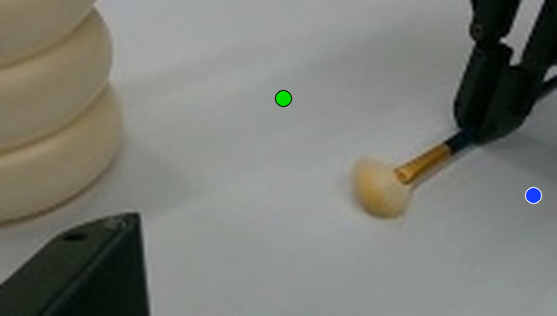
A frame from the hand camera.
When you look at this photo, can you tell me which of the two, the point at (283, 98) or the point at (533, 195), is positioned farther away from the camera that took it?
point at (283, 98)
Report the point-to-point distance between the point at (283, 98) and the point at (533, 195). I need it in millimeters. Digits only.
134
